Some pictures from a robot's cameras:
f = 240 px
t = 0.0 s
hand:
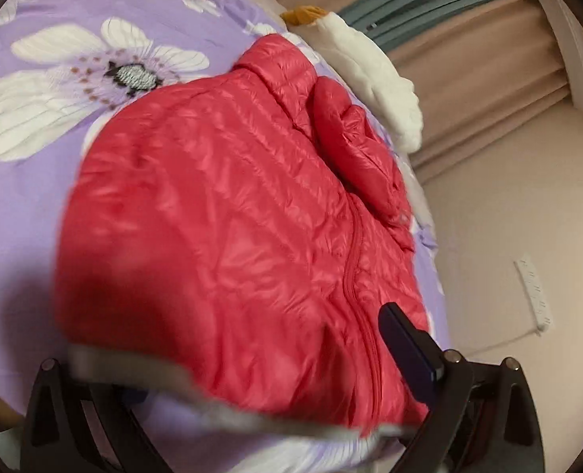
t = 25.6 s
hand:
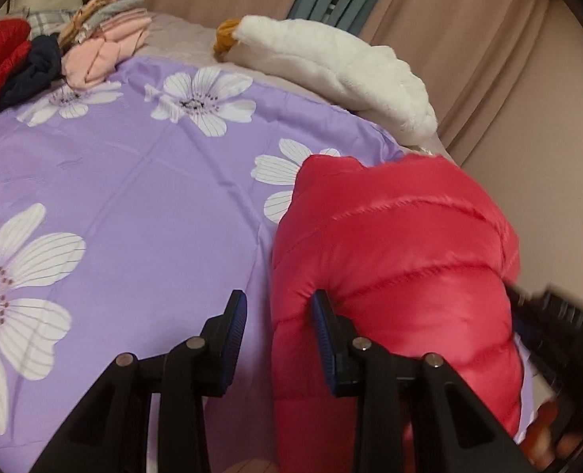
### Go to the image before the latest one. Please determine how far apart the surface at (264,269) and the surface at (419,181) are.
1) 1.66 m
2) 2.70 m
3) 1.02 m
1

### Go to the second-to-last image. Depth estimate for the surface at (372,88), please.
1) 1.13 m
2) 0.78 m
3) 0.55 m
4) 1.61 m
3

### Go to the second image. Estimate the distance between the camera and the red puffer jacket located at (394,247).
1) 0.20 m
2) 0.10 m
2

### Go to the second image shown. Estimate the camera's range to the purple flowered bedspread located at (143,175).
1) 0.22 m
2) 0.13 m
1

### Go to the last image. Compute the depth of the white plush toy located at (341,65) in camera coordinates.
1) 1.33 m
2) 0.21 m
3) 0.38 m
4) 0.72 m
3

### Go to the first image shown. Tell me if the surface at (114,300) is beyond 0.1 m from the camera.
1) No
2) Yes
1

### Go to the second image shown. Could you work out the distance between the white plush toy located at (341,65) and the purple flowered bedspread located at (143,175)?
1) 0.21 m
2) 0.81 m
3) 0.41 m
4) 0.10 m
3

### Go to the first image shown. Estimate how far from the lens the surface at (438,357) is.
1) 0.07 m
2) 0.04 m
1

